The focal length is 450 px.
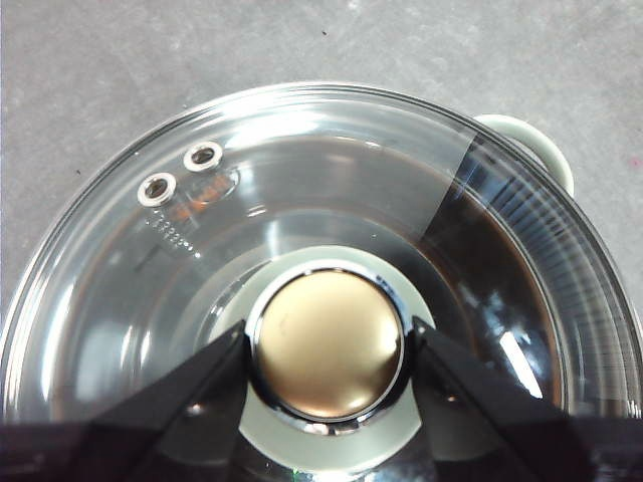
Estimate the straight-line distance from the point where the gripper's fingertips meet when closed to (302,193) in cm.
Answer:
7.5

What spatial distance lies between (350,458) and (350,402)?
0.082 feet

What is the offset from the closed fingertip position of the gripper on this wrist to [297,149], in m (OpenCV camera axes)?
(-0.013, -0.065, 0.053)

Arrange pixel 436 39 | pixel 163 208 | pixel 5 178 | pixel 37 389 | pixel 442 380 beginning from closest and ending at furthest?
pixel 442 380 → pixel 37 389 → pixel 163 208 → pixel 5 178 → pixel 436 39

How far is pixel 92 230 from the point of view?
0.540 ft

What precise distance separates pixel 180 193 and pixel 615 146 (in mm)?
364

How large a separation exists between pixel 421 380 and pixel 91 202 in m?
0.132

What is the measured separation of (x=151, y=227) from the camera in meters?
0.174

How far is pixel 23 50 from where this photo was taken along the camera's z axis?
37.7cm

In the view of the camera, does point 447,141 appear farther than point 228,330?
Yes

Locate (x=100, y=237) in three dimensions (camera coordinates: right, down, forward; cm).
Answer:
(-8.2, -0.1, 16.5)

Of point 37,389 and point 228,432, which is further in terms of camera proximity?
point 37,389

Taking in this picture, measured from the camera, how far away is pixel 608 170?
373 mm

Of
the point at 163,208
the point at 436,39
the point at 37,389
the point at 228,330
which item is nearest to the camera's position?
the point at 228,330

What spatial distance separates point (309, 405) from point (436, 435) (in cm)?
3.0

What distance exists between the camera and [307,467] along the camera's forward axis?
0.405 ft

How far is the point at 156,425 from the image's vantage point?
2.99 inches

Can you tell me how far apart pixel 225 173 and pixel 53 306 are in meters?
0.076

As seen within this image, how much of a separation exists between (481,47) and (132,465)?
0.421 m

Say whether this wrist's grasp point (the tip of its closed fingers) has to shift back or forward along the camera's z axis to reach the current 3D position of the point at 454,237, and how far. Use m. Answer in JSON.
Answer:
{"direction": "forward", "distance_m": 0.056}

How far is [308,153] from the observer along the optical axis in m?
0.187

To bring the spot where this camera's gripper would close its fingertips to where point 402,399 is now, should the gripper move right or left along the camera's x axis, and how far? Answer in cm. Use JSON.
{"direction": "right", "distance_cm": 2.0}

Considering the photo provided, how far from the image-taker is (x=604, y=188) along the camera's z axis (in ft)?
1.207

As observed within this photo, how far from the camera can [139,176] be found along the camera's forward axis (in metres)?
0.174

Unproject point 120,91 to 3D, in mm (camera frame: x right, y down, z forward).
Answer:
(-166, -119, 364)

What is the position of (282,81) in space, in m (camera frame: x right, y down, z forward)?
(-0.037, -0.128, 0.365)

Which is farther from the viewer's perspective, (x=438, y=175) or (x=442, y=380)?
(x=438, y=175)
